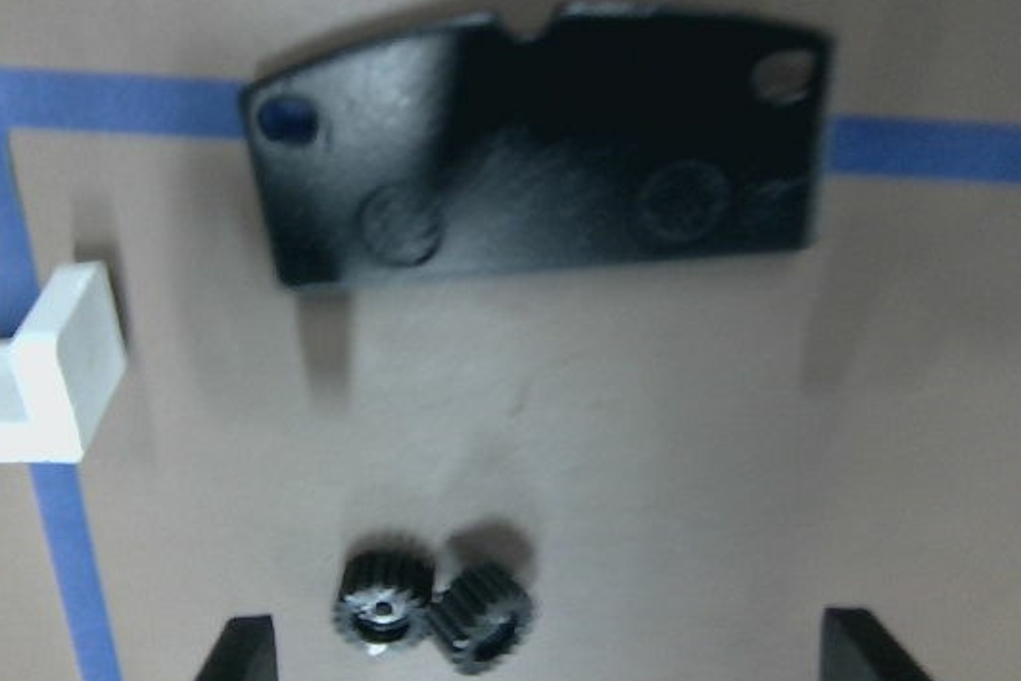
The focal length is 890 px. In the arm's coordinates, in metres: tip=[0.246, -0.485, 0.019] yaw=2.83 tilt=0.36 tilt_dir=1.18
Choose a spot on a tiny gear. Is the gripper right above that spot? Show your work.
Tiny gear: at (478, 616)
Spot straight below the gripper: (536, 516)
Error right in the image ≈ -0.012 m
Error up in the image ≈ -0.015 m
Image right, in the arm's axes = (cos(yaw), sin(yaw)) = (cos(2.83), sin(2.83)) = (-0.952, 0.307)
Image up, in the arm's axes = (-sin(yaw), cos(yaw)) = (-0.307, -0.952)
Move = error right * image right + error up * image up = -0.012 * (-0.952, 0.307) + (-0.015) * (-0.307, -0.952) = (0.016, 0.011) m
Goal = tip + move = (0.246, -0.485) + (0.016, 0.011) = (0.262, -0.474) m
Length of the move = sqrt(0.016^2 + 0.011^2) = 0.019 m
Lined up (within 0.02 m)? 0.019 < 0.02, so yes
